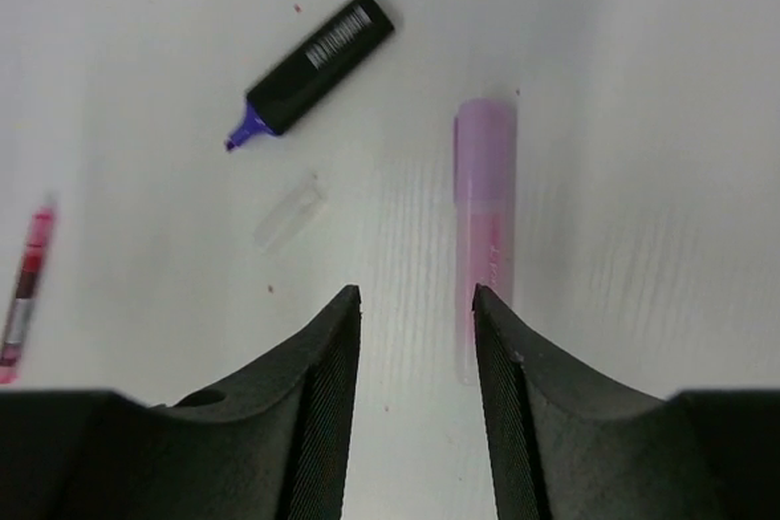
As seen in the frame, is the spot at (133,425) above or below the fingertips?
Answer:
Below.
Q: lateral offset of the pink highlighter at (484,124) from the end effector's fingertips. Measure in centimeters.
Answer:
2.8 centimeters to the right.
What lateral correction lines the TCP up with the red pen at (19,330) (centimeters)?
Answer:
24.0 centimeters to the left.
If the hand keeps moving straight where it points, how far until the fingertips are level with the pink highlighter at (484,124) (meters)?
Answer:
Roughly 0.086 meters.
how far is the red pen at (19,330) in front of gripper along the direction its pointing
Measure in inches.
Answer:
Roughly 2.9 inches.
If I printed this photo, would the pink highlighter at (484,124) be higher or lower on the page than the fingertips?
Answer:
Higher.
